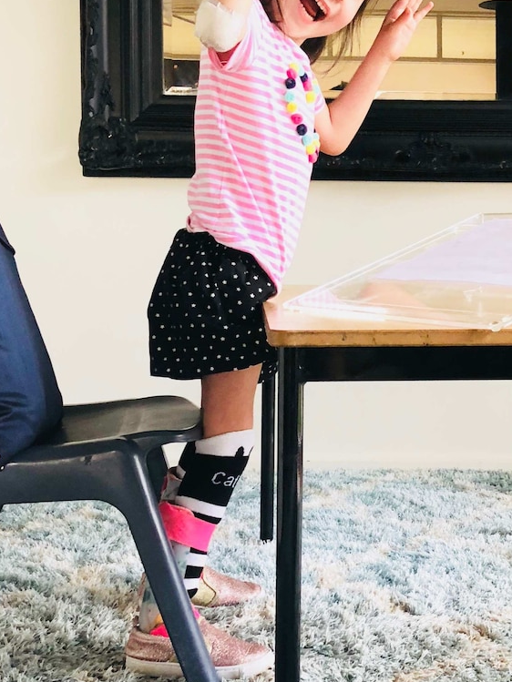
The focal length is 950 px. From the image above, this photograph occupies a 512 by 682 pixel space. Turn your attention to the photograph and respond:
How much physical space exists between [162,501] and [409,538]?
67cm

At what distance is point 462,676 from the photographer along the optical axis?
50.4 inches

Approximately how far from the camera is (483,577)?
5.48ft

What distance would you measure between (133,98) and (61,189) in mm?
305

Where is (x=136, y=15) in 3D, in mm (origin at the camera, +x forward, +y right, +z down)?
(2331, -297, -807)

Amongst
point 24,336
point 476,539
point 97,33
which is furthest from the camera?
point 97,33

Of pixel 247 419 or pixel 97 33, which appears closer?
pixel 247 419

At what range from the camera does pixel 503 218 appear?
1.44 m

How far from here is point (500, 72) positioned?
2.39 m

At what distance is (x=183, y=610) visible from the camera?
1211 mm

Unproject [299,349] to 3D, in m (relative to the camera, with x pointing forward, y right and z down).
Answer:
(0.90, 0.04, 0.01)

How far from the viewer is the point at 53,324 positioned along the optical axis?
249 centimetres

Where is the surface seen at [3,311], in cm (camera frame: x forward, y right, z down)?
(120, -32, -4)

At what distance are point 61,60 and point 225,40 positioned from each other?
4.24 ft

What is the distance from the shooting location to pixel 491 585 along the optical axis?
162 cm

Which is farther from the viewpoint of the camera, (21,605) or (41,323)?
(41,323)

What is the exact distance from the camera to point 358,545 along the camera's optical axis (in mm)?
1834

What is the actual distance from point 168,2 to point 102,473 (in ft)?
4.96

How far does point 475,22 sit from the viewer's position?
2.37 meters

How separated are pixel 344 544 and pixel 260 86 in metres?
0.90

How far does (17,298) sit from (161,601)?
0.45m

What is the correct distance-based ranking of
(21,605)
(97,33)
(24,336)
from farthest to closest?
(97,33), (21,605), (24,336)

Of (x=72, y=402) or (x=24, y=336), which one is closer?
(x=24, y=336)
